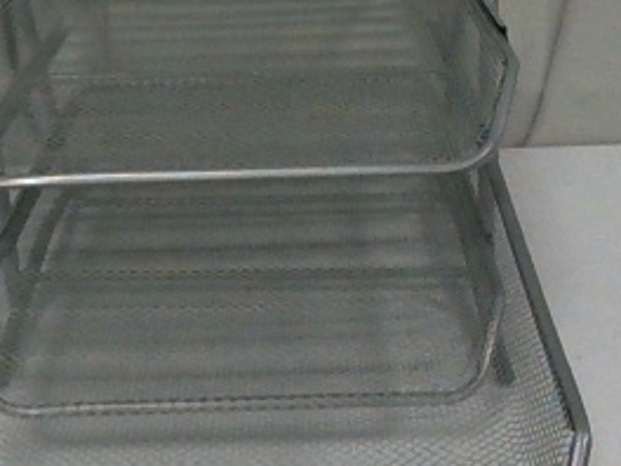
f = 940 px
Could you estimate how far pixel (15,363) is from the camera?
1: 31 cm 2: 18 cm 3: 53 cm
3
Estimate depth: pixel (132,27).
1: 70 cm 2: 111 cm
1
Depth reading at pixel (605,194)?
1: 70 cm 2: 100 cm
1
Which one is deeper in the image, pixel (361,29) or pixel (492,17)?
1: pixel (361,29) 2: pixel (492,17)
1
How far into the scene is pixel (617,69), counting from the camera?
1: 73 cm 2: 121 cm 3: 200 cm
1
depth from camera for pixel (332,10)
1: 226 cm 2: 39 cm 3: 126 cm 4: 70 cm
4
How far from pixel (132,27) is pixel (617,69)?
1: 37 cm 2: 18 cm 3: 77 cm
1
